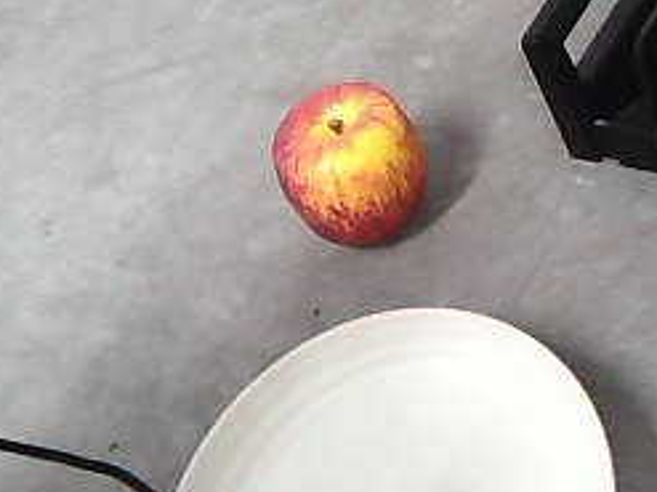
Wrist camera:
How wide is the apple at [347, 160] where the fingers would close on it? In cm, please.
6.9

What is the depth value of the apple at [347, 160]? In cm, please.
55.3

